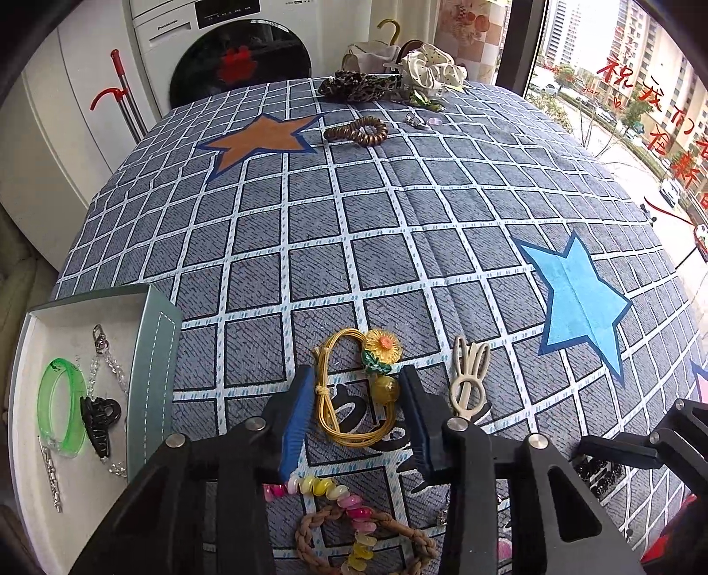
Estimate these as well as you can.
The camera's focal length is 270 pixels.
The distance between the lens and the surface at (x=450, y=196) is 19.4 cm.
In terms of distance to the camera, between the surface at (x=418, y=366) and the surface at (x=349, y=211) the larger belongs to the surface at (x=349, y=211).
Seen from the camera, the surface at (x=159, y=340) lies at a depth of 11.6 cm.
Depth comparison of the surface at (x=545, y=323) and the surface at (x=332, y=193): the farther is the surface at (x=332, y=193).
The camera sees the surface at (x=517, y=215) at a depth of 18.7 cm.
